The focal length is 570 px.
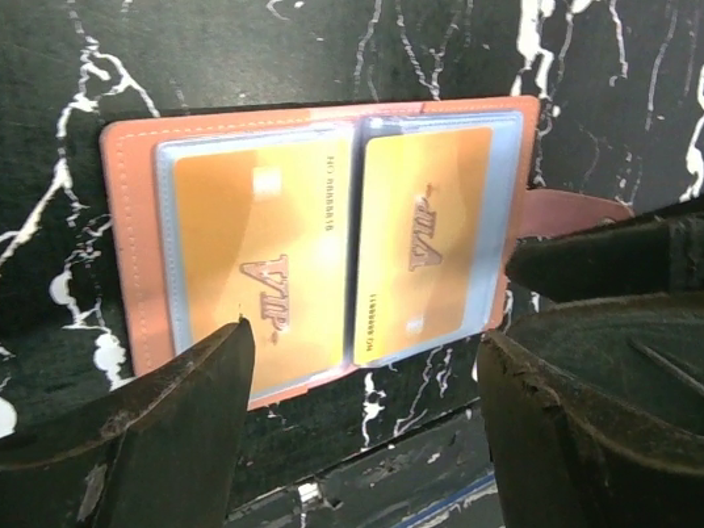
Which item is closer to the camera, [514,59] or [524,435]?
[524,435]

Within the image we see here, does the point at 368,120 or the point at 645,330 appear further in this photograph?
the point at 368,120

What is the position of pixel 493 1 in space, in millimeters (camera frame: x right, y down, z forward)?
(49, -90, 193)

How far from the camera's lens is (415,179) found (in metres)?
0.193

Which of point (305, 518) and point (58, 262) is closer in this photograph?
point (58, 262)

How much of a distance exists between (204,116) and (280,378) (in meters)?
0.095

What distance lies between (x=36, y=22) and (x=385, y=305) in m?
0.136

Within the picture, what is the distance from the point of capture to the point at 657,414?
6.63 inches

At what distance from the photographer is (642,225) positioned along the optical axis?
0.187m

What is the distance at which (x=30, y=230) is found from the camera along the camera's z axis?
0.484 feet

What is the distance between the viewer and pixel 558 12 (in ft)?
0.691

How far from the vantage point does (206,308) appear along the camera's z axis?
0.175 metres

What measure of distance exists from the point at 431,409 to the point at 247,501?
0.311ft

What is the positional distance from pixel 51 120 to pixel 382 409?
175mm

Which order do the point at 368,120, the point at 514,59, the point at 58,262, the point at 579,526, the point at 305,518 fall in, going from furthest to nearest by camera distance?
the point at 305,518, the point at 514,59, the point at 368,120, the point at 58,262, the point at 579,526

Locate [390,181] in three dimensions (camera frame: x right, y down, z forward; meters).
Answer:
(0.013, -0.027, 0.188)

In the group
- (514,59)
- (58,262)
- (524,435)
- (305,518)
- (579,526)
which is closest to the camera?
(579,526)

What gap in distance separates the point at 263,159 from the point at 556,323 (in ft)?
0.320

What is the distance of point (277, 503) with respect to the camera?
24.7cm

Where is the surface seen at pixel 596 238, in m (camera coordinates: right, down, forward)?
(0.084, -0.009, 0.192)

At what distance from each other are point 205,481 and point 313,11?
12.7cm

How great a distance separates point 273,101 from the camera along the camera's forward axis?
0.168m

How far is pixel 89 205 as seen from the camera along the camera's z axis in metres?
0.153
